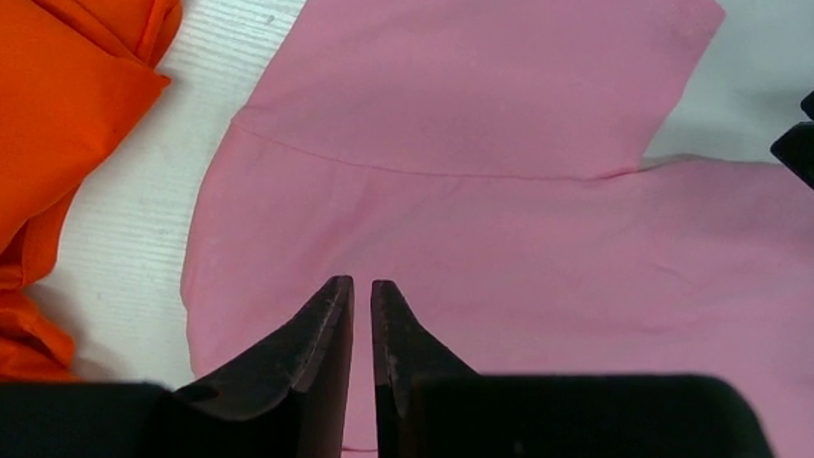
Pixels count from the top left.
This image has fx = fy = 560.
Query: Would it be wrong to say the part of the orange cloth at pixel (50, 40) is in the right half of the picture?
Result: Yes.
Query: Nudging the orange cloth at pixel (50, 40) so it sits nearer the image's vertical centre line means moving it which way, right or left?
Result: Right.
